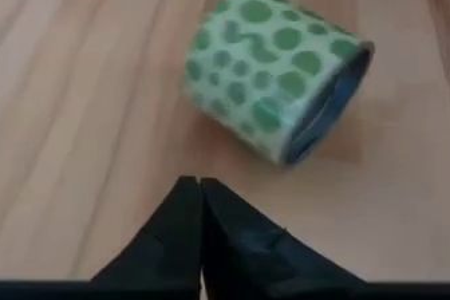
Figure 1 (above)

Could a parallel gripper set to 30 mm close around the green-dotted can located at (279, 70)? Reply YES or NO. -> NO
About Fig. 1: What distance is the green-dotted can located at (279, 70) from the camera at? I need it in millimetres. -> 163 mm
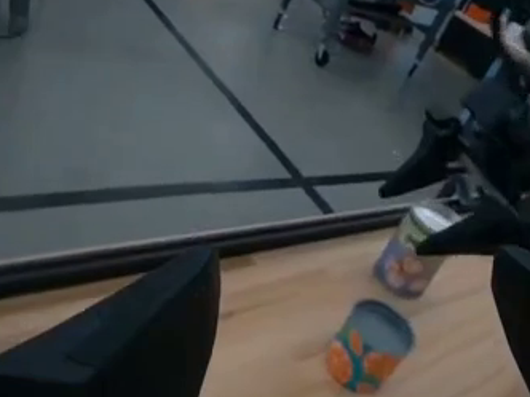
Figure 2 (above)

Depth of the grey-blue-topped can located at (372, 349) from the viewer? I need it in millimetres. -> 443 mm
